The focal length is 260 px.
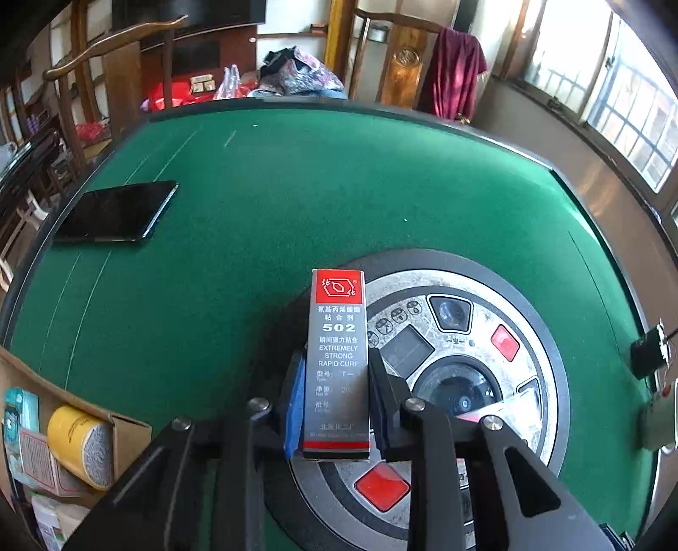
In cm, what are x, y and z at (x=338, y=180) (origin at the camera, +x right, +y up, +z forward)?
(0.1, 9.7, 22.5)

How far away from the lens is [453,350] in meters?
0.146

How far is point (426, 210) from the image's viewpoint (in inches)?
8.55

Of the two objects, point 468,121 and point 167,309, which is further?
point 468,121

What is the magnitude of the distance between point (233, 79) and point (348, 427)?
179.2 cm

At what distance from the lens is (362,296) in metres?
0.125

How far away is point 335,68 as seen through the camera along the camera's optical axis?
52.23 inches

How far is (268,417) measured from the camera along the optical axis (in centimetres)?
7.3

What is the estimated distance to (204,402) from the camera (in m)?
0.116

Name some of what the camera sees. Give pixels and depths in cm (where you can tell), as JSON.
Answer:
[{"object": "round control panel", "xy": [466, 352], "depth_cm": 14.6}, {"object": "black tablet", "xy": [115, 216]}, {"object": "cardboard box", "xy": [130, 446]}]

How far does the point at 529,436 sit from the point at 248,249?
23.4 centimetres

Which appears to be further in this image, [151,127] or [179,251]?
[151,127]

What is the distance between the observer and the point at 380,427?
0.240 ft

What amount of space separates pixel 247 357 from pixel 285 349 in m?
0.022

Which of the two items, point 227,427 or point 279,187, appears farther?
point 279,187

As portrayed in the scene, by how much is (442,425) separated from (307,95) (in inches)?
67.23

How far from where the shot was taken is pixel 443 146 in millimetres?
306

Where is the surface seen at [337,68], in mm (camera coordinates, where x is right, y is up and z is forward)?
(8, 1502, 1326)
